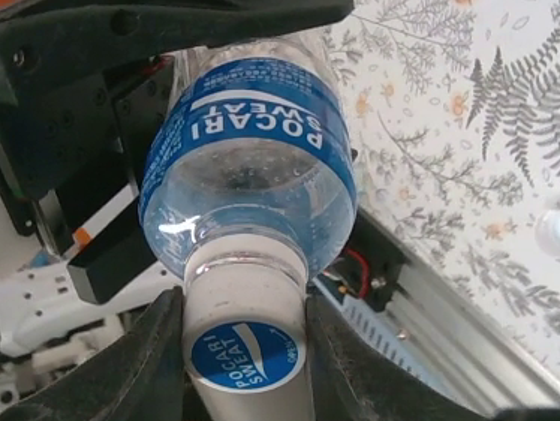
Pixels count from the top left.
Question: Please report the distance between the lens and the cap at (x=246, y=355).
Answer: 12.5 centimeters

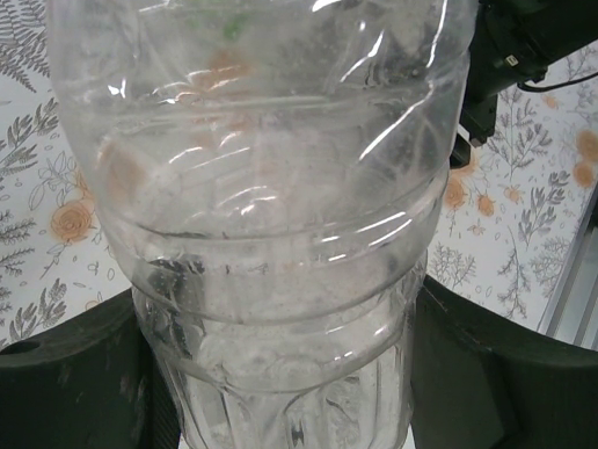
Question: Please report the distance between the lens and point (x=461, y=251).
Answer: 42.4 centimeters

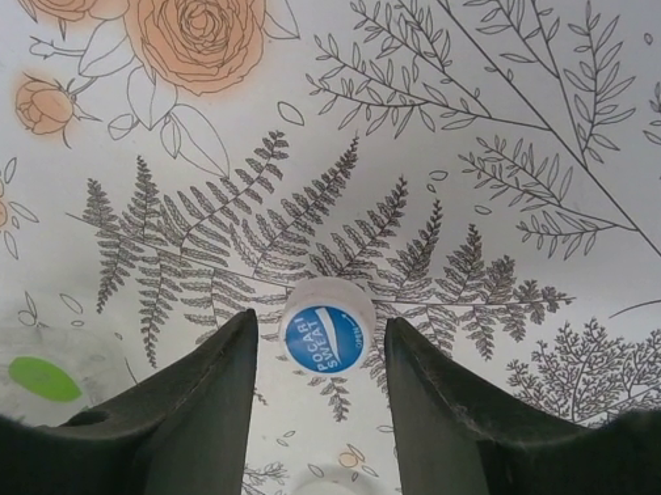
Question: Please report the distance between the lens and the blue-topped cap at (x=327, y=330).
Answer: 15.0 centimeters

